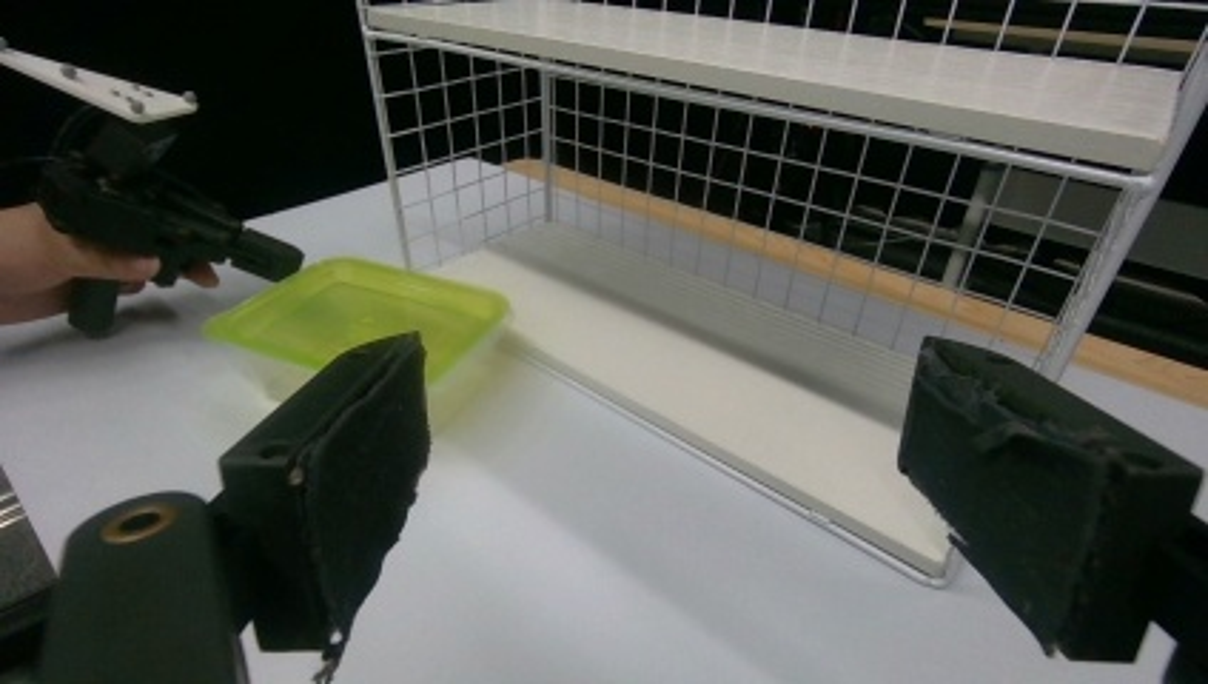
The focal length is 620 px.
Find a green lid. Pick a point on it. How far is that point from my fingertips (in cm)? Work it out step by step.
Where the fingertips would meet: pixel (651, 377), depth ≈ 11.2 cm
Green lid: pixel (346, 303), depth ≈ 39.9 cm
Forward = object depth − fingertip depth = 39.9 − 11.2 = 28.7 cm
Right of the fingertips ≈ -17.4 cm
Down from the fingertips ≈ -3.1 cm
Total distance = √(forward² + right² + down²) = √(28.7² + (-17.4)² + (-3.1)²) = 33.7 cm
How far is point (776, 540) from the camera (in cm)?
29.9
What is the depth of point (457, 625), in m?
0.259
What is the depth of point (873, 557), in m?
0.290
